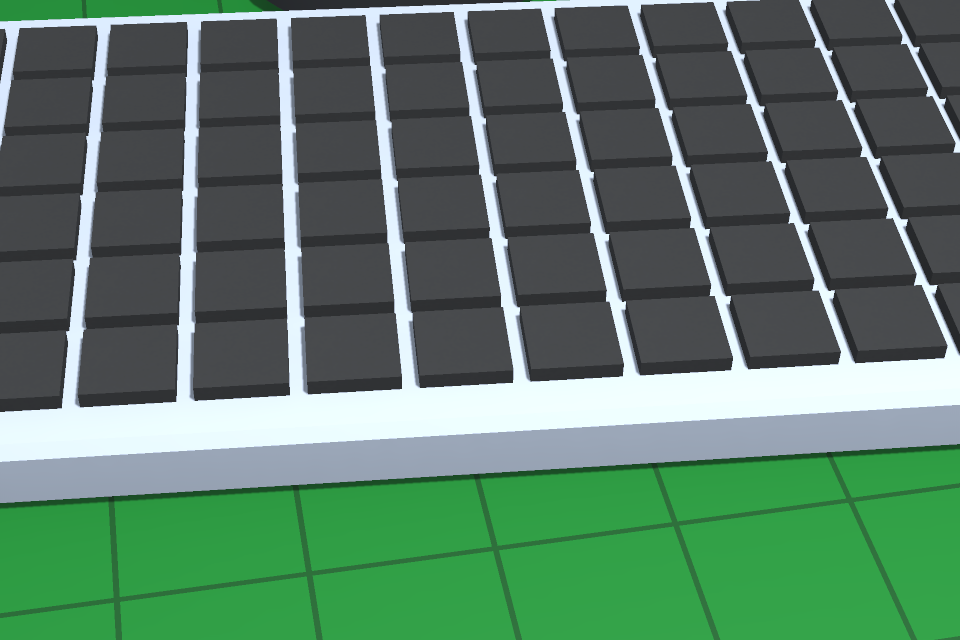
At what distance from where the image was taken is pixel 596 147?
347mm

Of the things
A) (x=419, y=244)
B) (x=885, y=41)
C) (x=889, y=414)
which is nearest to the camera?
(x=889, y=414)

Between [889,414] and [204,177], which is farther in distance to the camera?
[204,177]

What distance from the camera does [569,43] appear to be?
37.4 centimetres

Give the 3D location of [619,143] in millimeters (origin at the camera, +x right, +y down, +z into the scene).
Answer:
(27, -35, 348)

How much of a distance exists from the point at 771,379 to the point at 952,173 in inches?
2.71

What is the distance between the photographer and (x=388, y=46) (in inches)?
14.62

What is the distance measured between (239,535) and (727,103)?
0.455 feet

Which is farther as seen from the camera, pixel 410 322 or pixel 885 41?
pixel 885 41

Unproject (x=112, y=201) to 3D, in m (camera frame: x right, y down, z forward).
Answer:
(-0.069, -0.022, 0.332)

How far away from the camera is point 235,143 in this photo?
0.35 meters

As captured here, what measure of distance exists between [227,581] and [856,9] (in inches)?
7.57

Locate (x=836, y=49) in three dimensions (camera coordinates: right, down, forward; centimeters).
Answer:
(7.5, -5.7, 37.4)

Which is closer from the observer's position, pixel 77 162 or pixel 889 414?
pixel 889 414

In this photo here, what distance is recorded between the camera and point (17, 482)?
0.962 ft

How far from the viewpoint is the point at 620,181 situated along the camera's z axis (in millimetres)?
340

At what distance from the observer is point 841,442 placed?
1.009 feet

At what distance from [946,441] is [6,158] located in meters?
0.18

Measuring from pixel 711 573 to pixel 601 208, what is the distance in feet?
0.26

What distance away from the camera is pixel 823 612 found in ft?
0.94

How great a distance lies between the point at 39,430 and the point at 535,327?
8.6cm

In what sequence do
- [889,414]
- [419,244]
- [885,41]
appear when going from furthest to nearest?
[885,41]
[419,244]
[889,414]

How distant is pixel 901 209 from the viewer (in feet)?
1.11
